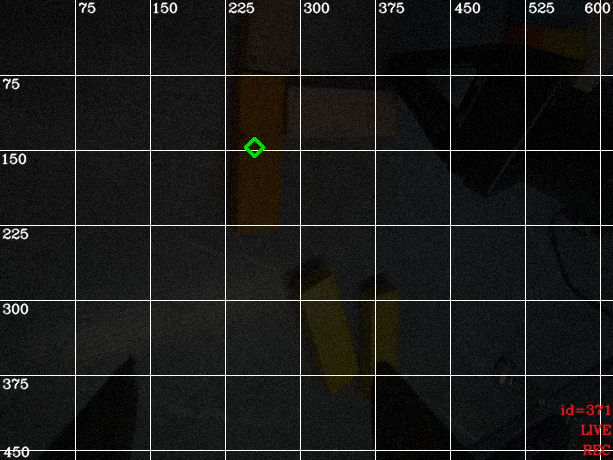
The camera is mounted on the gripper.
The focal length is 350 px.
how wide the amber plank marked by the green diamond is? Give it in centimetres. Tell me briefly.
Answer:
Maybe 3.1 cm.
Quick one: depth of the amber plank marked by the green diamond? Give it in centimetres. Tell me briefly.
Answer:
Estimated at 20.4 cm.
